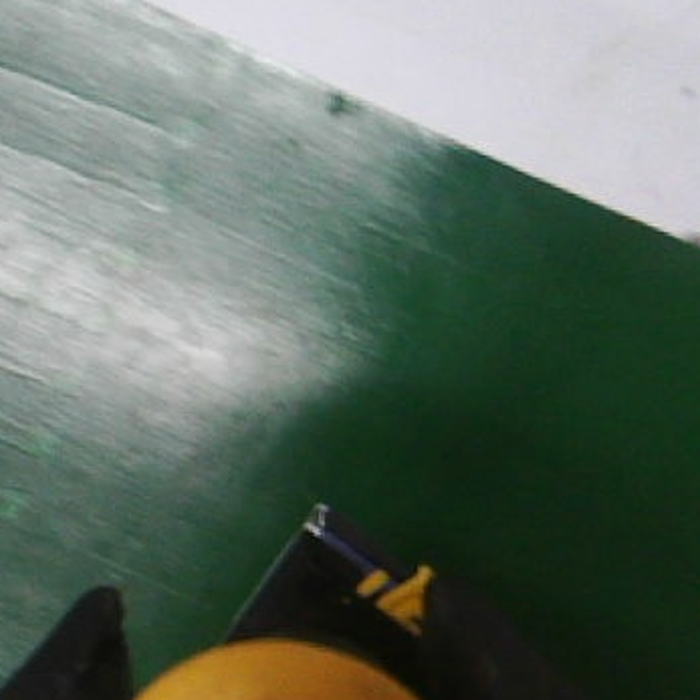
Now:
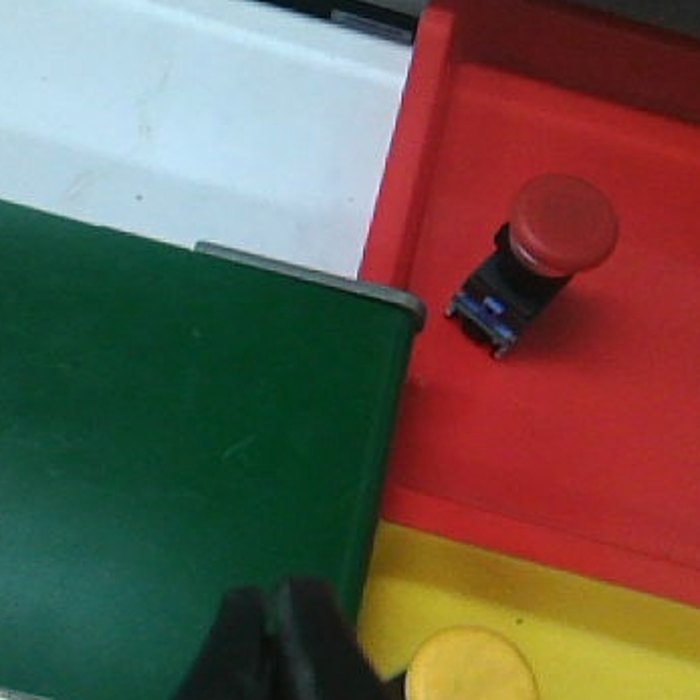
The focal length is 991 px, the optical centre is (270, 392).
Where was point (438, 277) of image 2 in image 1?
out of view
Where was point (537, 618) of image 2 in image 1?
out of view
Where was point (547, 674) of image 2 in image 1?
out of view
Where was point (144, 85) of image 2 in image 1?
out of view
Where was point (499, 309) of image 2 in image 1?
out of view
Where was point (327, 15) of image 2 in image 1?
out of view
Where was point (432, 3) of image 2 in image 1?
out of view
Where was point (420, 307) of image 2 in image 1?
out of view
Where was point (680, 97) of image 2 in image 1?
out of view
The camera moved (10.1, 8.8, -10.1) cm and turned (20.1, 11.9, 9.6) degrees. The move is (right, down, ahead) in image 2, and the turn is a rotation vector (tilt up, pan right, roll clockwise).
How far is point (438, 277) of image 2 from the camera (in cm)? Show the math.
Same point in image 1: out of view, so can't triangulate
Depth ≈ 41.0 cm
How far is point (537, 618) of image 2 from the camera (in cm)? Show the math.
Same point in image 1: out of view, so can't triangulate
Depth ≈ 35.8 cm
